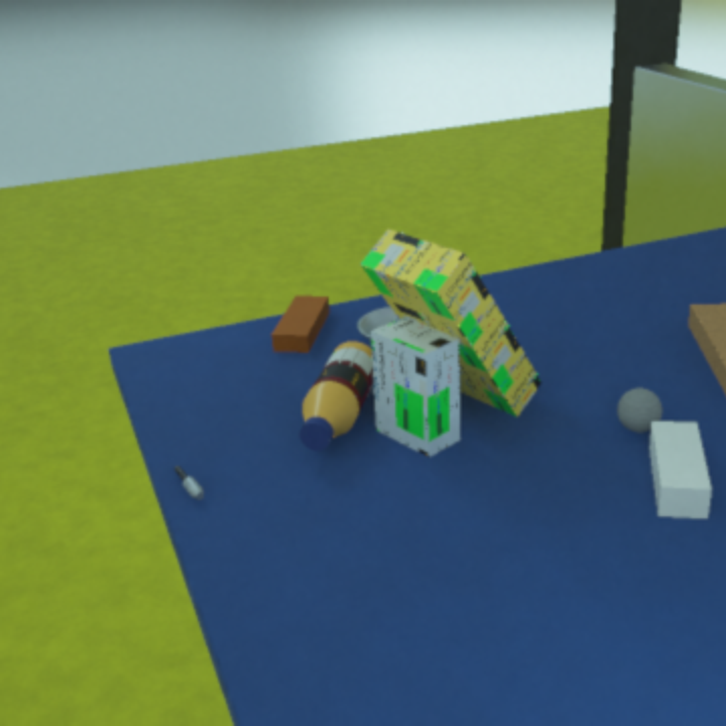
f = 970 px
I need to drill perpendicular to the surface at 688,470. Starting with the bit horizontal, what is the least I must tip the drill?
90 deg
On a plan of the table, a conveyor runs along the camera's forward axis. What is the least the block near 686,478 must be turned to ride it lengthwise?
13 deg
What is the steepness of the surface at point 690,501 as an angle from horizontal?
90 deg
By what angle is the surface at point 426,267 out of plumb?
57 deg
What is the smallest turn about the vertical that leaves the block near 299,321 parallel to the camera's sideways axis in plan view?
79 deg
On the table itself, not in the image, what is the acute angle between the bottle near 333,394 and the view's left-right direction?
76 deg
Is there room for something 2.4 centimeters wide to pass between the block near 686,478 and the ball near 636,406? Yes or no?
no
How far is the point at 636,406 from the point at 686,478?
11.9 centimeters
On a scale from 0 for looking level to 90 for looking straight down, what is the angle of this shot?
27 deg
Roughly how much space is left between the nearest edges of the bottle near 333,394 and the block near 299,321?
8.7 centimeters
